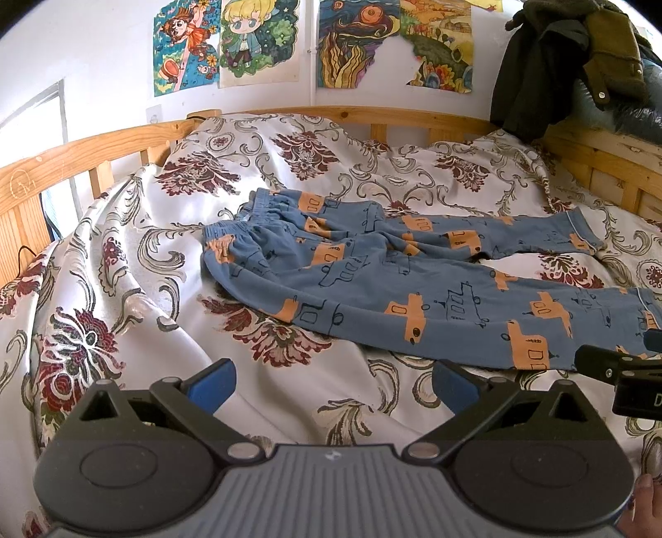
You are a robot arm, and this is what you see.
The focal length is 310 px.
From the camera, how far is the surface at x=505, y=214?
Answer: 55.4 centimeters
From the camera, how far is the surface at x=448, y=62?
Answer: 76.7 centimeters
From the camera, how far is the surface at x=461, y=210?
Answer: 58.2 centimeters
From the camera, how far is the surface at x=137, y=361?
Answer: 18.2 centimeters
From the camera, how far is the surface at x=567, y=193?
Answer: 55.5 centimeters
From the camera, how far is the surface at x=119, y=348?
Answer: 18.5 centimeters
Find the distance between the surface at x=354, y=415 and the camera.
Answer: 17.3 centimeters
